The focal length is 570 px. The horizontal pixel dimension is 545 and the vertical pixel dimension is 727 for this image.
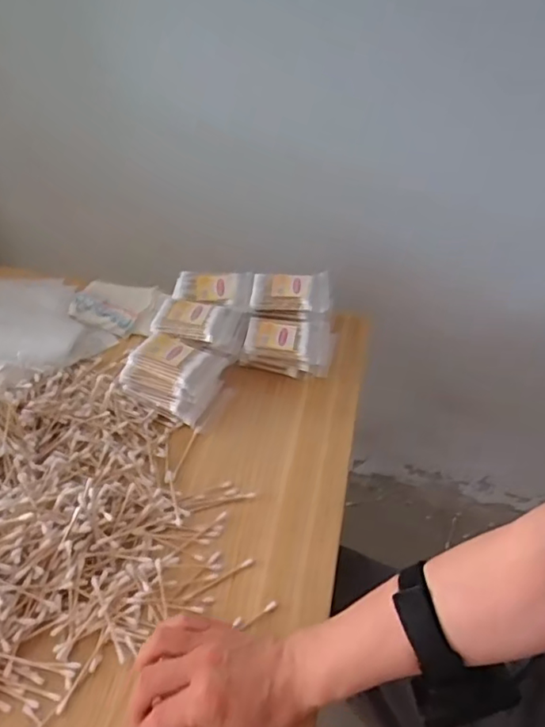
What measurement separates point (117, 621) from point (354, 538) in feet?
2.188

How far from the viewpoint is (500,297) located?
2.121 ft

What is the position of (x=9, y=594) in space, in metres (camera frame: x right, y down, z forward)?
(-0.200, 0.175, 0.436)

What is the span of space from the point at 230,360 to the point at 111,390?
0.131 m

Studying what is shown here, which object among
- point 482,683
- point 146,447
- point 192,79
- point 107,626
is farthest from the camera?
point 146,447

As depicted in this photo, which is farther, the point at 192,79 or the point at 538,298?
the point at 538,298

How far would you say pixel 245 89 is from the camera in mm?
457

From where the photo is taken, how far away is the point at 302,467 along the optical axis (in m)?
0.546

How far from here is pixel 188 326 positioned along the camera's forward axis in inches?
23.18

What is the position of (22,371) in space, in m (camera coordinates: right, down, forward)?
(-0.256, 0.009, 0.588)

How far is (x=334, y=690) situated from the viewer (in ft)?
1.241

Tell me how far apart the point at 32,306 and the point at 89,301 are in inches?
2.44

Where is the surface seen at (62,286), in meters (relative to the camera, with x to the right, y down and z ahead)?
(-0.251, -0.092, 0.688)

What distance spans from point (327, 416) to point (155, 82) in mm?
361

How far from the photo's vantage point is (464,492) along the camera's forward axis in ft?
3.095

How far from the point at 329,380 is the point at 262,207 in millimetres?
192

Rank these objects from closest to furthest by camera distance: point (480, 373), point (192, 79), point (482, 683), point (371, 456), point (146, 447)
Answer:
point (482, 683) < point (192, 79) < point (146, 447) < point (480, 373) < point (371, 456)

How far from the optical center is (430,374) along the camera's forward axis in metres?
0.797

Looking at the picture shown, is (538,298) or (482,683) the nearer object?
(482,683)

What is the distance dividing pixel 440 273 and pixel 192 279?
269 mm

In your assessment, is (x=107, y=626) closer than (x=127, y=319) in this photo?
Yes

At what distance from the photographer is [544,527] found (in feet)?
1.111

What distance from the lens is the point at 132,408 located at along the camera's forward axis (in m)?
0.585
